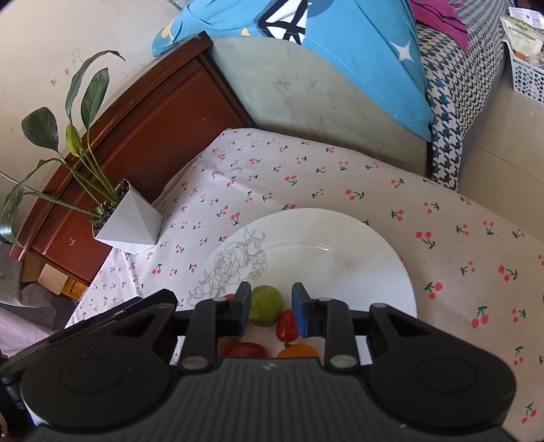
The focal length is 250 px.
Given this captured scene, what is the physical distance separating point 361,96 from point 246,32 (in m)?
0.162

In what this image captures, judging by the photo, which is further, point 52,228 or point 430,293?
point 52,228

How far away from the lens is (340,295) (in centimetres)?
18.2

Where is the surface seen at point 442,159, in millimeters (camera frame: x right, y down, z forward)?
(228, -90, 265)

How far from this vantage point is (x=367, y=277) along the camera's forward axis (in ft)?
0.572

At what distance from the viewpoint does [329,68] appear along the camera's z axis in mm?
216

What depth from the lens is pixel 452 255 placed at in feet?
0.512

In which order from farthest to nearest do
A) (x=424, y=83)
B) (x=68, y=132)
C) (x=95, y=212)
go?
1. (x=95, y=212)
2. (x=68, y=132)
3. (x=424, y=83)

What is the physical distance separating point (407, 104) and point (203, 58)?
1.076 feet

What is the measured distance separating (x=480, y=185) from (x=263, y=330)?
24.54 inches

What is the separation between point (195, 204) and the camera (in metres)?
0.352

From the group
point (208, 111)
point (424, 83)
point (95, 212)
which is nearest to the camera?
point (424, 83)

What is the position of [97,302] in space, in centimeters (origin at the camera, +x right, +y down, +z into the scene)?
(-29.4, 12.7, 35.2)

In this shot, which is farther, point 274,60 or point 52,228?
point 52,228

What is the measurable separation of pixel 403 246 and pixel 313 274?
0.253 ft

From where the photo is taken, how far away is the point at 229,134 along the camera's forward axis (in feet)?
1.349

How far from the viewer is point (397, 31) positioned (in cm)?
14.3

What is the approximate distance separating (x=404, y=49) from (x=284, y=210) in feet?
0.654

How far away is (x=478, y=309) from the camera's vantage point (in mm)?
127

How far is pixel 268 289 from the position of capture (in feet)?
0.625

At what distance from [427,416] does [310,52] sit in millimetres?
284

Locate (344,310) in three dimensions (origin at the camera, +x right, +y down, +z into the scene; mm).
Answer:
(28, 30, 86)

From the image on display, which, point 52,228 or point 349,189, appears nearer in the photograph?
point 349,189
